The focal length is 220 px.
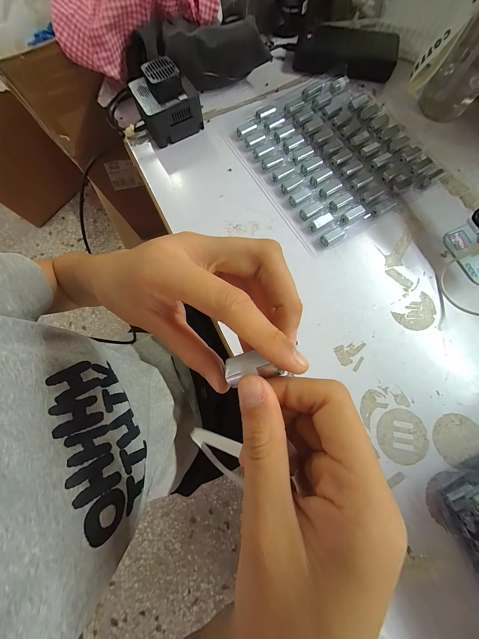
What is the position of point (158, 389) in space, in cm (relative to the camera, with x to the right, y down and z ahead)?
(-12.5, 10.8, 33.7)

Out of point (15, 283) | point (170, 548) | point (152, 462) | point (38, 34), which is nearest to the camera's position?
point (15, 283)

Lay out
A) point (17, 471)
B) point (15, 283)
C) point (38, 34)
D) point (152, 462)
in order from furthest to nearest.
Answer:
point (38, 34) > point (152, 462) > point (15, 283) > point (17, 471)

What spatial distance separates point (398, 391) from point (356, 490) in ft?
0.755

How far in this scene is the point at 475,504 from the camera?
19.3 cm

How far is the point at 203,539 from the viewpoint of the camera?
838 mm

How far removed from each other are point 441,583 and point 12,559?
0.353m

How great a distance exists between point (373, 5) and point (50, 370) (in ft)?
2.524

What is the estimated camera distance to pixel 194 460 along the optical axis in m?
0.386

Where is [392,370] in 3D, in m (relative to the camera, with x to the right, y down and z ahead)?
(0.178, 0.059, 0.254)

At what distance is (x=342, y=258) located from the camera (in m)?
0.281

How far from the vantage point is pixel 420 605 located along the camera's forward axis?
0.204 metres

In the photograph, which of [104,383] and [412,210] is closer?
[104,383]

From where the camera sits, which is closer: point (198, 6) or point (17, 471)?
point (17, 471)

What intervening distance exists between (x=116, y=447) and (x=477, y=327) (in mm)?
424

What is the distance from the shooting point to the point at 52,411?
0.616ft

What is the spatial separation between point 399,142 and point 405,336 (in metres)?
0.281

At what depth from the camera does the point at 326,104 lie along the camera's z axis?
333 mm

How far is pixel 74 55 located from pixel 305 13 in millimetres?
371

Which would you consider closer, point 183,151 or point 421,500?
point 421,500

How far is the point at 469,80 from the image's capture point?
30.3 centimetres

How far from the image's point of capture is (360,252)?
11.17 inches

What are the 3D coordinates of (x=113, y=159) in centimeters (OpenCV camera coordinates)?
(-26.3, -33.3, 45.6)
